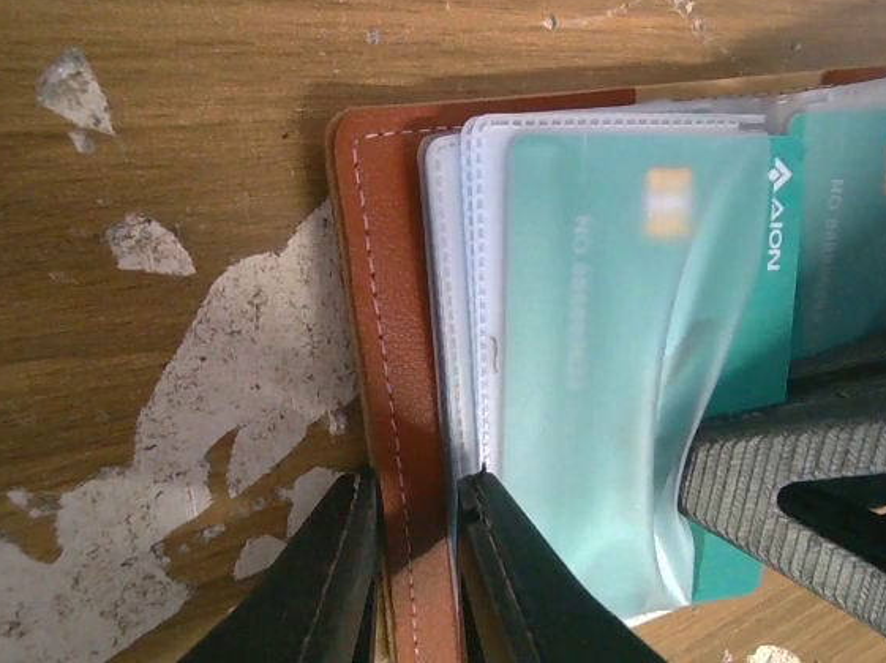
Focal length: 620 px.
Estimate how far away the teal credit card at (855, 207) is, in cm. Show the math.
Real span: about 4.3 cm
Edges: (854, 110), (858, 336)
Span in the image = sqrt((858 - 854)^2 + (336 - 110)^2) = 226 px
Distance = focal length * real span / span in the image = 620 * 4.3 / 226 = 11.8 cm
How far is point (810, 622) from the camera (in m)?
0.17
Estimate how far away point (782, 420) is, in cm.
10.0
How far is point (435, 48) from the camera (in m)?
0.09
